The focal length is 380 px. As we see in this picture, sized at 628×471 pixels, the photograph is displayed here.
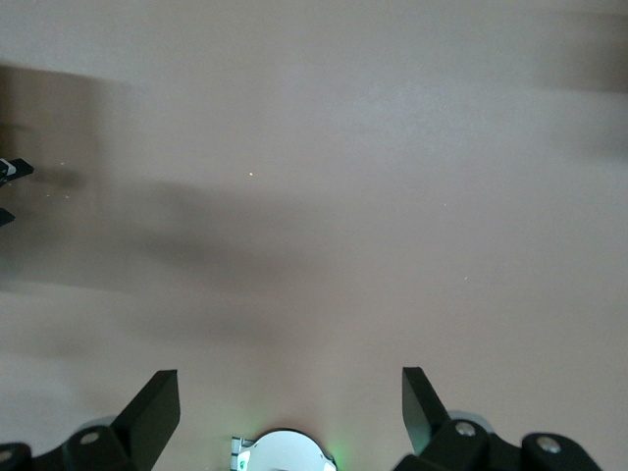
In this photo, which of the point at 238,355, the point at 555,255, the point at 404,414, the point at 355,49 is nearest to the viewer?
the point at 404,414

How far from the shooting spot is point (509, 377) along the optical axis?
66.2 centimetres

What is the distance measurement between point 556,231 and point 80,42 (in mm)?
797

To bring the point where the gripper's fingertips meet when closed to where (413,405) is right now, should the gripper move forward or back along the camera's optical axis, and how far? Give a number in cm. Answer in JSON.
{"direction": "back", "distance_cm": 3.1}

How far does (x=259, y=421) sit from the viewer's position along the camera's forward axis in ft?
2.330

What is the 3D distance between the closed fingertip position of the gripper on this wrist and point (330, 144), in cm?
47.3

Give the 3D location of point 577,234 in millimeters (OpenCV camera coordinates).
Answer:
(416, -5, 600)

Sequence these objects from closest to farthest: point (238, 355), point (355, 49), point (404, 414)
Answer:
point (404, 414) < point (355, 49) < point (238, 355)

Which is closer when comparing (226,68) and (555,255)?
(226,68)

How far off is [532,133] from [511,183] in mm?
79

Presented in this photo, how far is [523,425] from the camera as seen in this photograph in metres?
0.683

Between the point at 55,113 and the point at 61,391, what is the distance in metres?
0.511

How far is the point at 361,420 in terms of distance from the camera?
27.47 inches

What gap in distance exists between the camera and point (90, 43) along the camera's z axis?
57.4 centimetres

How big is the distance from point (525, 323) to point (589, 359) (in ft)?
0.435

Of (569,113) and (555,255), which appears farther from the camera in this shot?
(555,255)

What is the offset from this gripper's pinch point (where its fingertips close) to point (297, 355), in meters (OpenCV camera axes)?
(-0.022, 0.151, 0.511)

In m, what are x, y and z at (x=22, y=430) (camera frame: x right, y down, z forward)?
(-0.579, 0.381, 0.743)

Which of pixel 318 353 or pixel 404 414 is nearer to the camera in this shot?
pixel 404 414

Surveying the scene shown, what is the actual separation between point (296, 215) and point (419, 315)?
0.268 m

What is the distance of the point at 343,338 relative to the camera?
662mm

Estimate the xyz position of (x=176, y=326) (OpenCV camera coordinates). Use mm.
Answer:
(-250, 159, 674)

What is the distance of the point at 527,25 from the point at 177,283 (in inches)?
26.53

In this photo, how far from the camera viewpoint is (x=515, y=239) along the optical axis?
60.7 centimetres

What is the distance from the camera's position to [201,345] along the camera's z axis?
26.77 inches

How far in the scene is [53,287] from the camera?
0.670 m

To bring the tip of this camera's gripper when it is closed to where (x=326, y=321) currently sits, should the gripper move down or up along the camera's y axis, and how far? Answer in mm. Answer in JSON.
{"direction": "down", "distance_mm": 86}
